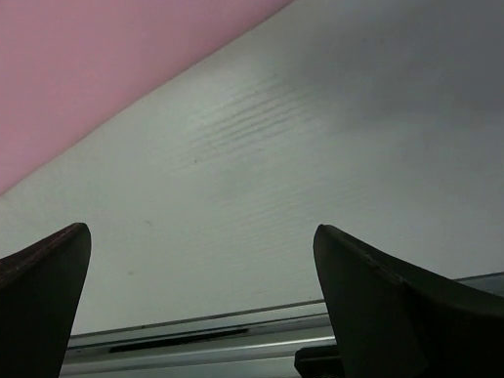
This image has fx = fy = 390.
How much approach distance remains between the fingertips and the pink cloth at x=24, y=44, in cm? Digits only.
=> 10.7
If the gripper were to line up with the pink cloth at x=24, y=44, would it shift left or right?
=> left
